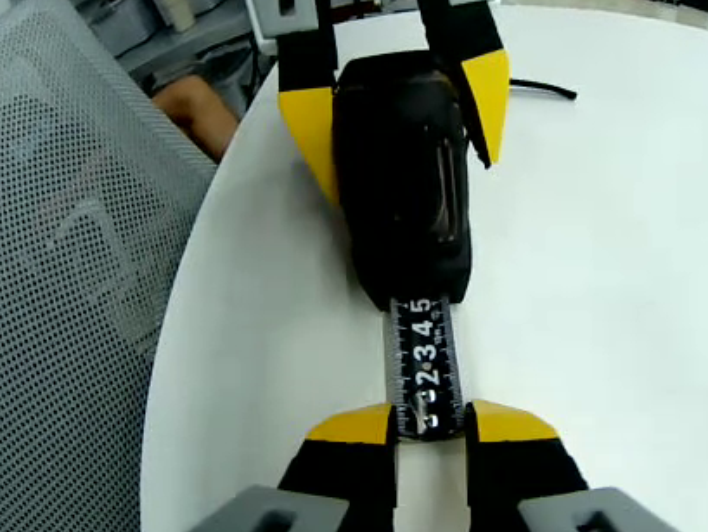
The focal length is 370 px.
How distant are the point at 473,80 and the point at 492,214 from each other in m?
0.070

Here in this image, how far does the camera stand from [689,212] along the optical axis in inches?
5.43

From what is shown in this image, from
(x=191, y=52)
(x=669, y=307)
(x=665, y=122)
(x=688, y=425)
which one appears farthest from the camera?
(x=191, y=52)

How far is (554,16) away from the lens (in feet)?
1.048

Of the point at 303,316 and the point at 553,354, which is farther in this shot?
the point at 303,316

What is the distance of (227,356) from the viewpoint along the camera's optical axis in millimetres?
161

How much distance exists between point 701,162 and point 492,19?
0.601 feet

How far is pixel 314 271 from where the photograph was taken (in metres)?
0.177

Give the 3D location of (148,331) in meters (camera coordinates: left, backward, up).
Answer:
(0.128, -0.197, -0.042)

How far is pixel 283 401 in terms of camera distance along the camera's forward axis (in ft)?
0.471

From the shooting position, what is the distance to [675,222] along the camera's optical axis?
0.453ft

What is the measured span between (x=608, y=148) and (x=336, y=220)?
17.3 cm

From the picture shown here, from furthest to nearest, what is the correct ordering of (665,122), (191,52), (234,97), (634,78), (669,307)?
1. (234,97)
2. (191,52)
3. (634,78)
4. (665,122)
5. (669,307)

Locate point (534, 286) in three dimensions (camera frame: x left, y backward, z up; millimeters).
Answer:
(-77, -144, -10)

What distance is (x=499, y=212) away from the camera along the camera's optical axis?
0.171 m

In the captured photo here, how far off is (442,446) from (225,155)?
24.2 cm

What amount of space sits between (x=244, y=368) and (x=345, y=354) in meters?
0.048

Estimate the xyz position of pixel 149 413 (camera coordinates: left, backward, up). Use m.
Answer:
(0.106, -0.153, -0.074)

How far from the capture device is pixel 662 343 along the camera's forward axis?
0.111 metres

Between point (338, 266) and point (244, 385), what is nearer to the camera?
point (244, 385)

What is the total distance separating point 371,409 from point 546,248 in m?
0.109

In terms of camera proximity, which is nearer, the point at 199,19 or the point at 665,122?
the point at 665,122

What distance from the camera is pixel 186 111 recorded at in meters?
0.779
